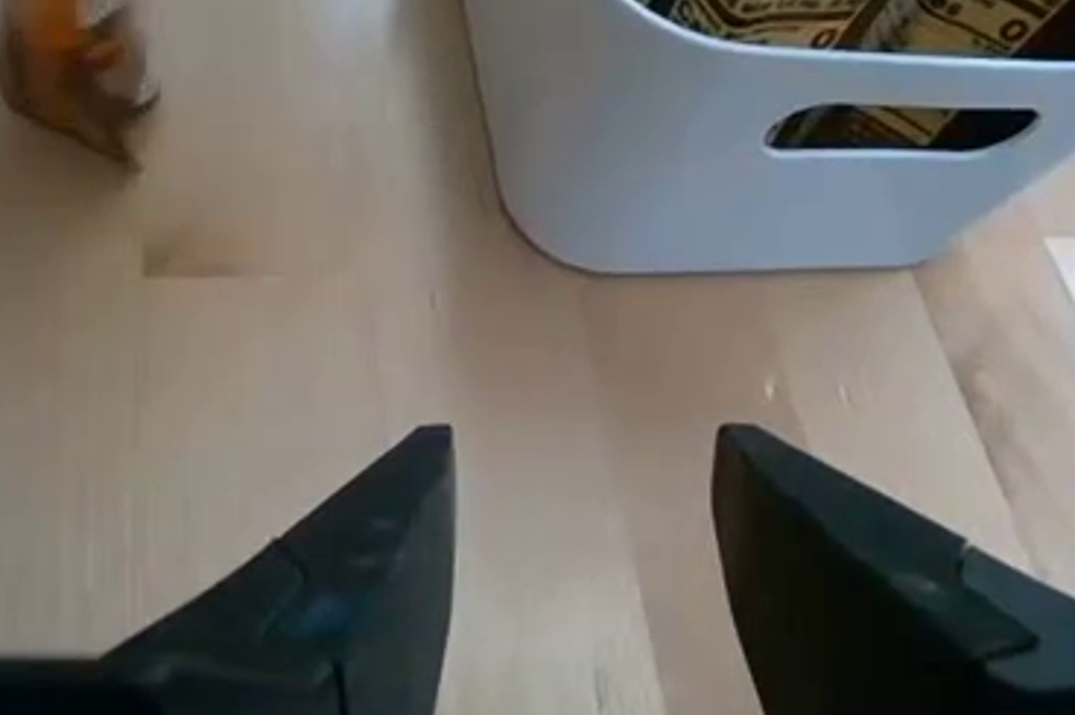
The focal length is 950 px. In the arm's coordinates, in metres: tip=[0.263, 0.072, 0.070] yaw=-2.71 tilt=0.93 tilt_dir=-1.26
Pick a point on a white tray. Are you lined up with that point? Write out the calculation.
White tray: at (649, 188)
Spot straight below the gripper: (486, 645)
Error right in the picture ≈ 0.025 m
Error up in the picture ≈ 0.080 m
Picture right, in the arm's axes = (cos(yaw), sin(yaw)) = (cos(-2.71), sin(-2.71)) = (-0.908, -0.418)
Picture up, in the arm's axes = (-sin(yaw), cos(yaw)) = (0.418, -0.908)
Move = error right * picture right + error up * picture up = 0.025 * (-0.908, -0.418) + 0.080 * (0.418, -0.908) = (0.011, -0.083) m
Target = tip + move = (0.263, 0.072) + (0.011, -0.083) = (0.274, -0.011) m
Length of the move = sqrt(0.011^2 + (-0.083)^2) = 0.084 m
Lined up (within 0.02 m)? 0.084 >= 0.02, so no
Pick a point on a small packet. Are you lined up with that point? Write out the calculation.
Small packet: at (77, 86)
Spot straight below the gripper: (486, 645)
Error right in the picture ≈ -0.092 m
Error up in the picture ≈ 0.105 m
Picture right, in the arm's axes = (cos(yaw), sin(yaw)) = (cos(-2.71), sin(-2.71)) = (-0.908, -0.418)
Picture up, in the arm's axes = (-sin(yaw), cos(yaw)) = (0.418, -0.908)
Move = error right * picture right + error up * picture up = -0.092 * (-0.908, -0.418) + 0.105 * (0.418, -0.908) = (0.127, -0.057) m
Target = tip + move = (0.263, 0.072) + (0.127, -0.057) = (0.390, 0.015) m
Length of the move = sqrt(0.127^2 + (-0.057)^2) = 0.139 m
Lined up (within 0.02 m)? 0.139 >= 0.02, so no
